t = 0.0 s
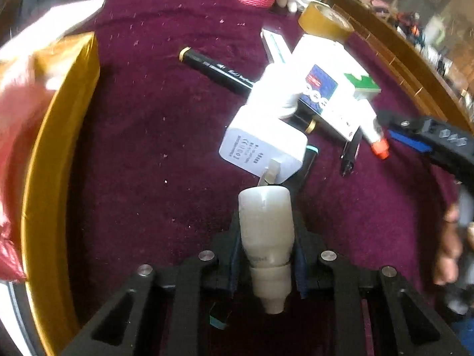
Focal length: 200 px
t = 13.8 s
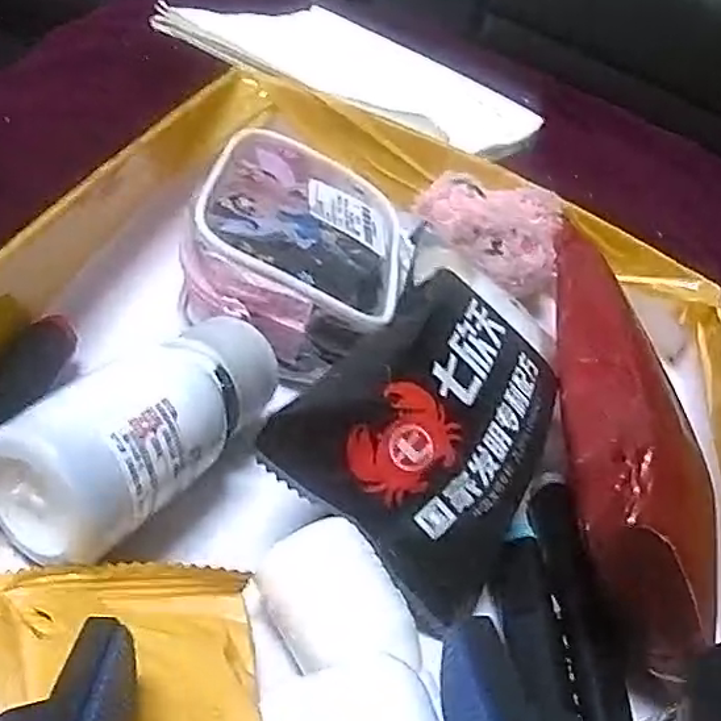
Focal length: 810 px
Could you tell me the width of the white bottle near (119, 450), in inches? 1.3
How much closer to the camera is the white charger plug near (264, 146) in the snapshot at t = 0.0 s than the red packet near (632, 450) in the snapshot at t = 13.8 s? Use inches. 2.5
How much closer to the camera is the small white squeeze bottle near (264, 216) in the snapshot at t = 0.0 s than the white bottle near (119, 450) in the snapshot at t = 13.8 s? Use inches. 2.5
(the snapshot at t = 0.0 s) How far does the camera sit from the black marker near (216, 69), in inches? 6.5
